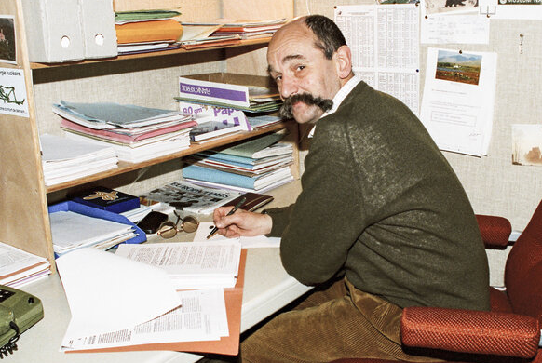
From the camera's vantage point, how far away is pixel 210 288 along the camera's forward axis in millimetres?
1445

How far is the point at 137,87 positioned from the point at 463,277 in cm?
125

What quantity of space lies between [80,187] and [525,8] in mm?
1470

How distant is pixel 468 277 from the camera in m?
1.47

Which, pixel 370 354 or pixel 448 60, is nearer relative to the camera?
pixel 370 354

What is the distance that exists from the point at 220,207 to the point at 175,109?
50cm

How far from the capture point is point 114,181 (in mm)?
2070

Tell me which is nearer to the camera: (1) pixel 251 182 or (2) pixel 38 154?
(2) pixel 38 154

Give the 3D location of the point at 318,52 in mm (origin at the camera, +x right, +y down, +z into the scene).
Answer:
(132, -354, 1647)

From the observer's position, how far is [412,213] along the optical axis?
4.76ft

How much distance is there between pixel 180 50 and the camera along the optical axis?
69.6 inches

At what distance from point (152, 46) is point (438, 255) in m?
0.95

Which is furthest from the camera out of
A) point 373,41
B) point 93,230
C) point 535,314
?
point 373,41

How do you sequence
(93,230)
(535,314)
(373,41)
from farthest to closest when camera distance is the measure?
(373,41), (93,230), (535,314)

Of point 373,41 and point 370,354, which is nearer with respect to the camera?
point 370,354

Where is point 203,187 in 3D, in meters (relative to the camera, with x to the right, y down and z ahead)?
(-0.24, 0.02, 2.20)

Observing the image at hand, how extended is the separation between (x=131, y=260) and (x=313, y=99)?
0.64 m

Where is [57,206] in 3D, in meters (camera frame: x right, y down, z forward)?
(-0.64, 0.07, 1.83)

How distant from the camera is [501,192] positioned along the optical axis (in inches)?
74.8

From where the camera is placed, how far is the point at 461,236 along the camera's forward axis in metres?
1.47

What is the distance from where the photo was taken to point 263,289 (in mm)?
1454

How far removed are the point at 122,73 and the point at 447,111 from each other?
1.08 m

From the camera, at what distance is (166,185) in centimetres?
222
